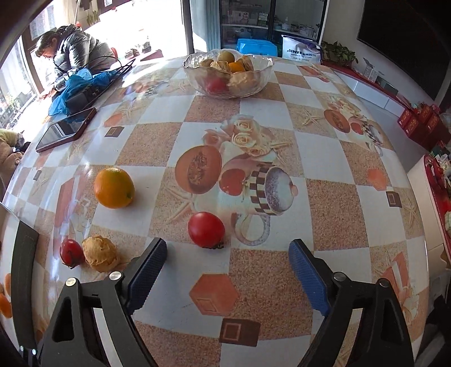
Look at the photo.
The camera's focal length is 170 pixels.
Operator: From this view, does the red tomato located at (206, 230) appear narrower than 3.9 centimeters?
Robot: Yes
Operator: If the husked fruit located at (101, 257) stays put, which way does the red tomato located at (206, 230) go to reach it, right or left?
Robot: Left
